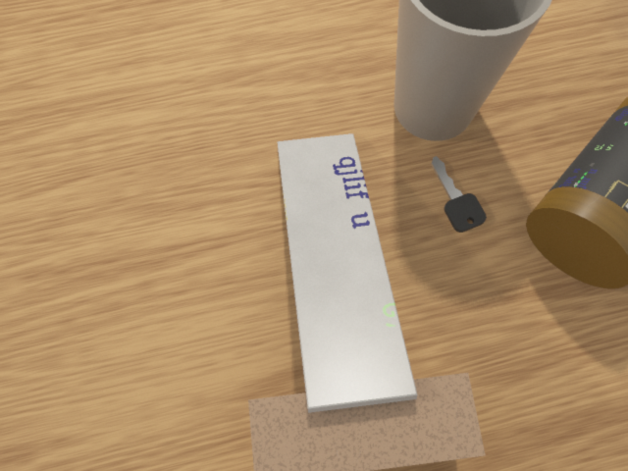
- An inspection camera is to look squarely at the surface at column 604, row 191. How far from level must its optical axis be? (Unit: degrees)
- 72°
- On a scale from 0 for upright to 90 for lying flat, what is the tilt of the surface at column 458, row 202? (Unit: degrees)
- 88°
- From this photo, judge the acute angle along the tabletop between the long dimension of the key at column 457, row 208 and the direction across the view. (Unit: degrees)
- 67°
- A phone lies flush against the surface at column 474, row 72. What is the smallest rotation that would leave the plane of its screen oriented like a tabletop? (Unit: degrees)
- 84°
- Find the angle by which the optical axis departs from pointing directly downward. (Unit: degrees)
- 21°
